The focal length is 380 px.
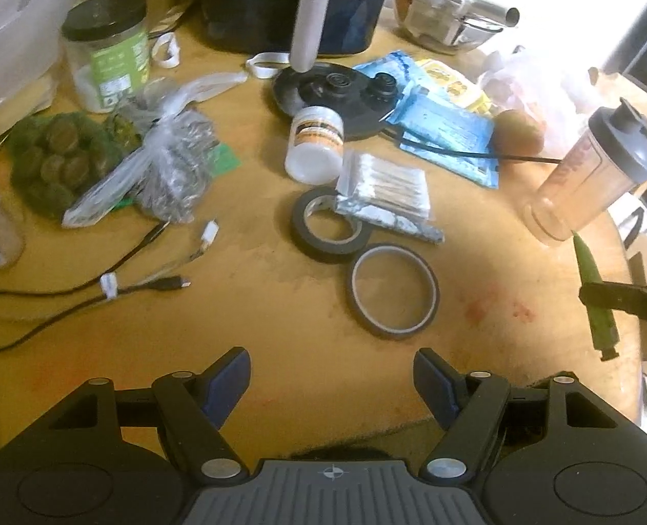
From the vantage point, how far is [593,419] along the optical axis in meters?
0.067

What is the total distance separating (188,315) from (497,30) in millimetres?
593

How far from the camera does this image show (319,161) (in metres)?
0.318

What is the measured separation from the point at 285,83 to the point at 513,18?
31.8 cm

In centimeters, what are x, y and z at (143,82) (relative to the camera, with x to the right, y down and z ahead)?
(-19.7, -19.6, 34.8)

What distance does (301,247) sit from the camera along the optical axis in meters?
0.310

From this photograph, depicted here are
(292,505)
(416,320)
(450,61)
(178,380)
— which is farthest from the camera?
(450,61)

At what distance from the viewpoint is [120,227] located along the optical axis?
284 mm

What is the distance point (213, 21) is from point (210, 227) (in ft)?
1.018

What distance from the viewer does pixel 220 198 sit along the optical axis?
0.319m

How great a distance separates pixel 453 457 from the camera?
2.40 inches

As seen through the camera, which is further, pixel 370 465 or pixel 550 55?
pixel 550 55

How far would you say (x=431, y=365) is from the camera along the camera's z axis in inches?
4.53

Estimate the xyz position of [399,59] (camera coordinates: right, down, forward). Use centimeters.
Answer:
(9.9, -26.9, 44.4)

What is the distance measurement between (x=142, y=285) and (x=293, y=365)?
0.126 metres

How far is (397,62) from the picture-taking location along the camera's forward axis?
0.442 metres

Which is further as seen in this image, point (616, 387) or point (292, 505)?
point (616, 387)

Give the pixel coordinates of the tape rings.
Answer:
[390, 288]
